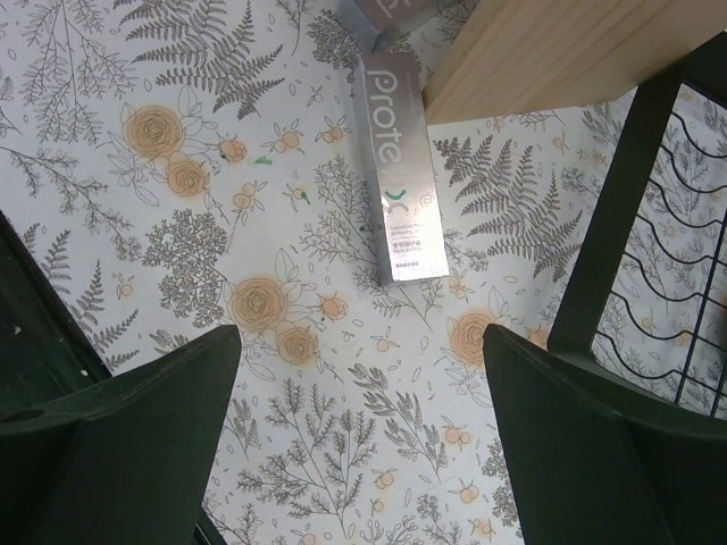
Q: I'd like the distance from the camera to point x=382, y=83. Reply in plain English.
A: The camera sees point x=382, y=83 at a depth of 32.2 cm.
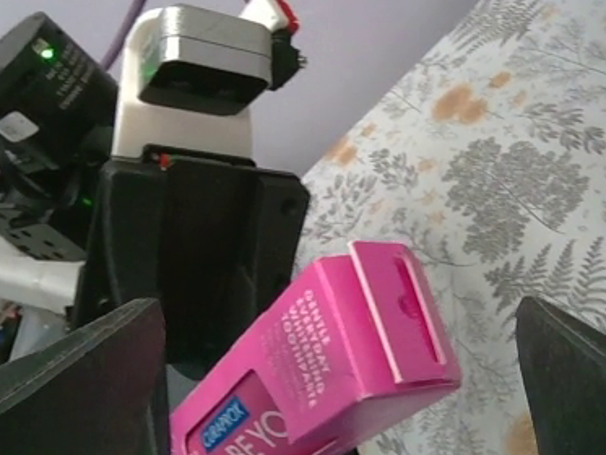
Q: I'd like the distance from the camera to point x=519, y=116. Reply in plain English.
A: The camera sees point x=519, y=116 at a depth of 53.7 cm.
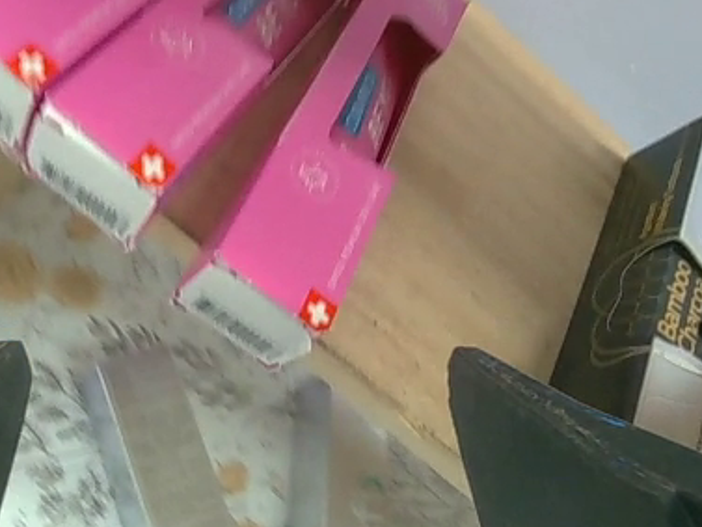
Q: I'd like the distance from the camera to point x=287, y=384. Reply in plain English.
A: The camera sees point x=287, y=384 at a depth of 46.3 cm.
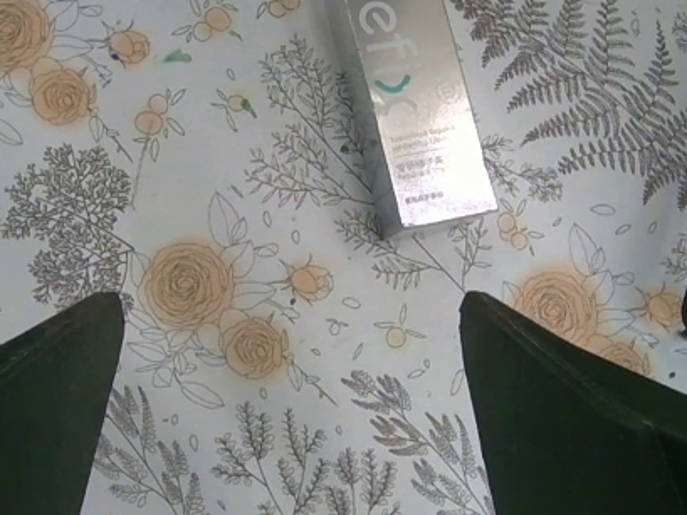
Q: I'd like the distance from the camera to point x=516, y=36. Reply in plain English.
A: The camera sees point x=516, y=36 at a depth of 33.2 cm.
